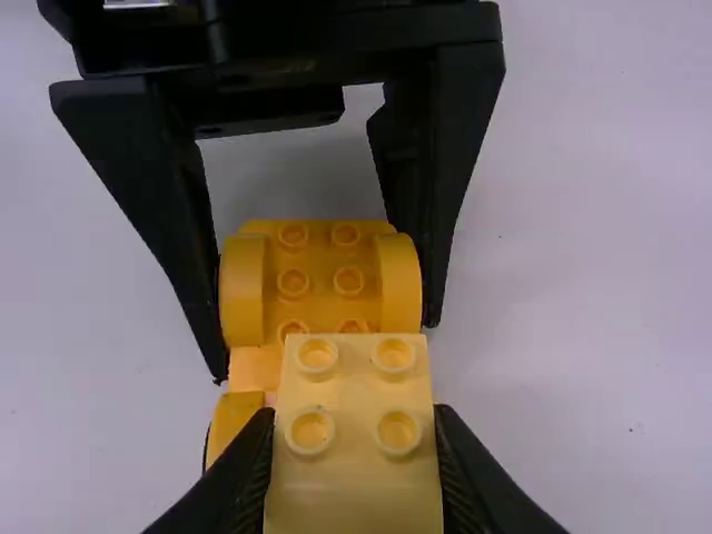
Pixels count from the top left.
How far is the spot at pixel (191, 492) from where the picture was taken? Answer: 60 mm
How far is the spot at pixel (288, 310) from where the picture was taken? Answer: 125 mm
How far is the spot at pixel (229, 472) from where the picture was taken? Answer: 65 mm
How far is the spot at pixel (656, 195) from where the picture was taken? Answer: 175 mm
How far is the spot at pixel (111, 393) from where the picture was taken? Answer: 140 mm
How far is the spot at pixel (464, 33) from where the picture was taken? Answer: 102 mm
